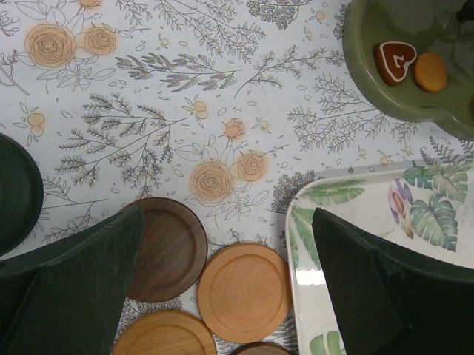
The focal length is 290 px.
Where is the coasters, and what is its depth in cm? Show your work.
Pixel: (244, 291)
Opposite edges: (196, 298), (289, 288)
Size in pixels = √((289 - 196)² + (298 - 288)²) = 94 px
Real size ≈ 8.6 cm
Depth = focal length · real size / size in pixels = 290 · 8.6 / 94 = 26.5 cm
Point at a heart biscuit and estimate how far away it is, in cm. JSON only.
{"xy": [392, 61], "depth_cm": 30.0}
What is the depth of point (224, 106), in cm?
27.5
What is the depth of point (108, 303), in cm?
10.9
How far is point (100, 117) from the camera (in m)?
0.252
